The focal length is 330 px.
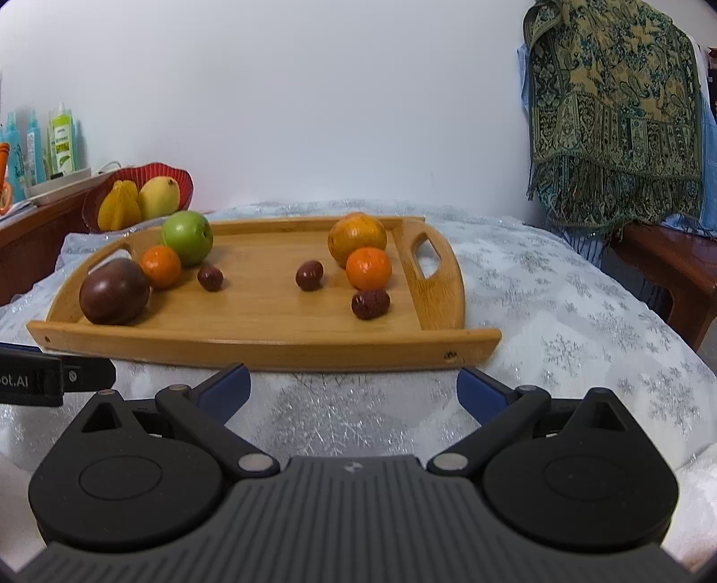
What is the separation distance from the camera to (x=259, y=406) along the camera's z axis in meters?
0.177

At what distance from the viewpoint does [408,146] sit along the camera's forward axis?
0.651m

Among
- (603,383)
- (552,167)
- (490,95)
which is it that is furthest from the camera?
(490,95)

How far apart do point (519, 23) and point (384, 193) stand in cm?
52.6

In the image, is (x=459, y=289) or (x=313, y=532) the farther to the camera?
(x=459, y=289)

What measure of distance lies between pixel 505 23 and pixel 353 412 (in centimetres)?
79.6

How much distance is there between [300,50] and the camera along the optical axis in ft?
1.833

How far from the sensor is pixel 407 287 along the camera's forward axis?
0.910 feet

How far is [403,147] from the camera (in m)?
0.652

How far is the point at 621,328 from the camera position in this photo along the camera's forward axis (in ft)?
0.776

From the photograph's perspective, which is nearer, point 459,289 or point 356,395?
point 356,395

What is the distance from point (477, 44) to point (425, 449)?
2.445 feet

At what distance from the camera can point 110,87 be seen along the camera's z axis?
556mm

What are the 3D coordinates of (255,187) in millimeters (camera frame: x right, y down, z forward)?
(-222, -217, 692)

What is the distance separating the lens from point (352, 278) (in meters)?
0.266

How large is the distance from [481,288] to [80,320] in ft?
1.230

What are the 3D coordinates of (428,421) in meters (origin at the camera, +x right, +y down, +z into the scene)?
(0.039, 0.073, 0.168)

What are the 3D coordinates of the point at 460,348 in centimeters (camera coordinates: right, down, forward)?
(6.1, 3.6, 18.7)

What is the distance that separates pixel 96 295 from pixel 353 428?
0.695 feet

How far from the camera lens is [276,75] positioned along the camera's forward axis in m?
0.582

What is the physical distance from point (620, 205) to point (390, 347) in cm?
66.8

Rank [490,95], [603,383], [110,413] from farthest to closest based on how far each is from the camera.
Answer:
[490,95], [603,383], [110,413]

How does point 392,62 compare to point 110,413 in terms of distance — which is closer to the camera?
point 110,413
